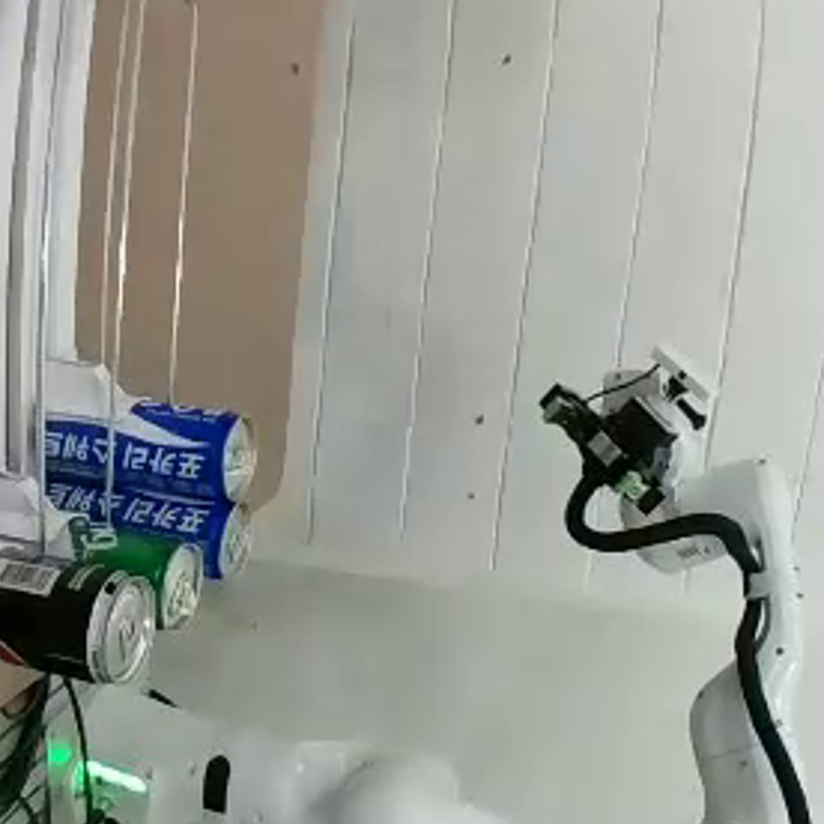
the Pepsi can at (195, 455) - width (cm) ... 5.3
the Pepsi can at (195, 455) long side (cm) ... 13.1
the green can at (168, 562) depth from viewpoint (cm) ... 55.3
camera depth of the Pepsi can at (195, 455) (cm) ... 61.2
